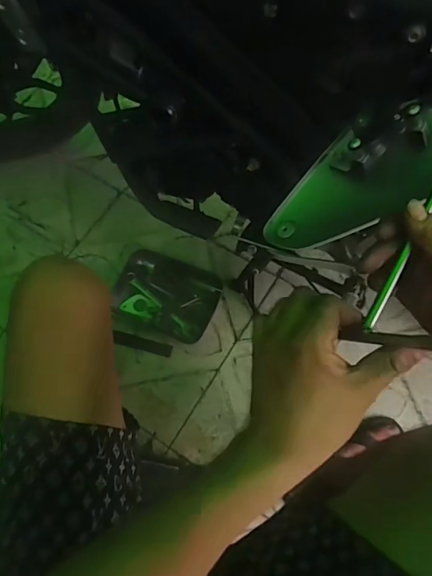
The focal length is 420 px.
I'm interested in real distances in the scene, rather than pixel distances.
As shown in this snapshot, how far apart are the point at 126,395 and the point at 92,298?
1.765 ft

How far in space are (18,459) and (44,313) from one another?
15.4 centimetres

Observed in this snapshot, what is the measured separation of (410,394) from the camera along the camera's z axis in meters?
1.021

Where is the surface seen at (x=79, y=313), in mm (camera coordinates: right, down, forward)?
(-157, 29, 457)

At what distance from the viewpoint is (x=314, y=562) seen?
45.6 centimetres

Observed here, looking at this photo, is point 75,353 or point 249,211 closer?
point 75,353

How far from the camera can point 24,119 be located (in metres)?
1.176

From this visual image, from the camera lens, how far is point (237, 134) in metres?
0.594

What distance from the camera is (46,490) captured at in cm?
40.6

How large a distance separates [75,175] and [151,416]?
0.738 metres

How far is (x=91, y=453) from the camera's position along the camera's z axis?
43.0cm

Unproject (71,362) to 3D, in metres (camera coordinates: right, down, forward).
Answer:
(-0.160, 0.082, 0.440)

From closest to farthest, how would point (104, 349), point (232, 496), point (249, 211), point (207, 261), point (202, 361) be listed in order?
point (232, 496) → point (104, 349) → point (249, 211) → point (202, 361) → point (207, 261)

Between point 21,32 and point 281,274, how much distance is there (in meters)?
0.779

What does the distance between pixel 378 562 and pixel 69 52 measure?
2.489 ft

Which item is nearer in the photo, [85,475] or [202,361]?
[85,475]

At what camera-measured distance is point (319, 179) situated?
52.5 cm

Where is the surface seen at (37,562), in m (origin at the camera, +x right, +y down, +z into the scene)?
(-0.182, 0.278, 0.398)

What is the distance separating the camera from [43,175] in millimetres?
1232

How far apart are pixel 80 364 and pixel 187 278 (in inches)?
25.59

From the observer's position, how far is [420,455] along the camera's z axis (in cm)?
49.4

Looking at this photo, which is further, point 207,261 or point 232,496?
point 207,261

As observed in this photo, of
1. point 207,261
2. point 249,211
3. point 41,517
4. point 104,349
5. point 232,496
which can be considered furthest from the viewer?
point 207,261
